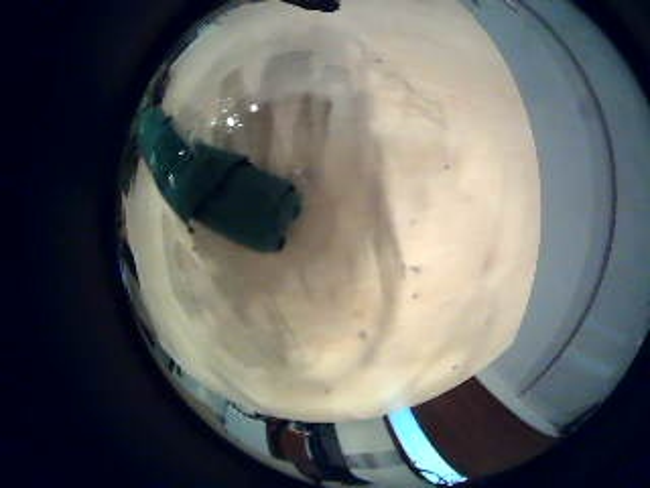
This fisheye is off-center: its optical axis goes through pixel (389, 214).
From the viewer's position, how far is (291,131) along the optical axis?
0.228 feet

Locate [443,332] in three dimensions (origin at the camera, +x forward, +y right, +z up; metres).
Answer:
(0.117, 0.051, -0.111)

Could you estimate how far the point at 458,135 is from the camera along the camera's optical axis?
4.03 inches

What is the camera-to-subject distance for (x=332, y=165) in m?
0.08

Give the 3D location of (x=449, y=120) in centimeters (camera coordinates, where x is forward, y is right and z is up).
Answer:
(9.9, 4.5, 7.1)

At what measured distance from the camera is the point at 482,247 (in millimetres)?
119

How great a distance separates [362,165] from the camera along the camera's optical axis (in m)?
0.08

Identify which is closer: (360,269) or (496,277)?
(360,269)

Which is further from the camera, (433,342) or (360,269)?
(433,342)

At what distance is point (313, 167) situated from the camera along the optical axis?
0.08m

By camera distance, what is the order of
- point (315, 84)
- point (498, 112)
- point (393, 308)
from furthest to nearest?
point (498, 112), point (393, 308), point (315, 84)

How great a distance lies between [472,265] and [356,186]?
0.369 feet

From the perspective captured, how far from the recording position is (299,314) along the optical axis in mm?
78

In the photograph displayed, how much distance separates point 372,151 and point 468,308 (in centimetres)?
15.8

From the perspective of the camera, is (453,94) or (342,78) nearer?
(342,78)

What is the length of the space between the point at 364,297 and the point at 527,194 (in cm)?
20.2

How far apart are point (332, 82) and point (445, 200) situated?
4.30 inches

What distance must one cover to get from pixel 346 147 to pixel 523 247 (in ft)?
0.70

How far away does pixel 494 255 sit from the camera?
127 millimetres

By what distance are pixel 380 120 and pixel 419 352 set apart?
0.19m

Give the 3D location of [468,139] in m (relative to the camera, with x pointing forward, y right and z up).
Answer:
(0.106, 0.062, 0.060)

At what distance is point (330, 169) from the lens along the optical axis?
7.9cm

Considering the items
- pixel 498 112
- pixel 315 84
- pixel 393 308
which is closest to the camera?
pixel 315 84
